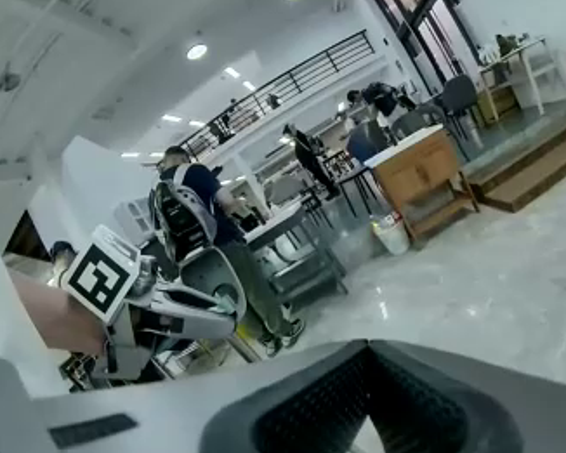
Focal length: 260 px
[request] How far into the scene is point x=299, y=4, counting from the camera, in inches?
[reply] 208.4 inches.
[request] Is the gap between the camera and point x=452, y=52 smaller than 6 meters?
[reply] Yes.
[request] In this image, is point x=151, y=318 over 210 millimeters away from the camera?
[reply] Yes.
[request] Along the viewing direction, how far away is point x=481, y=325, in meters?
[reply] 0.858 meters.
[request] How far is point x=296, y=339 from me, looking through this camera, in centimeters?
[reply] 186.6 centimeters.
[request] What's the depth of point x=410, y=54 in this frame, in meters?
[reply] 5.190 meters.
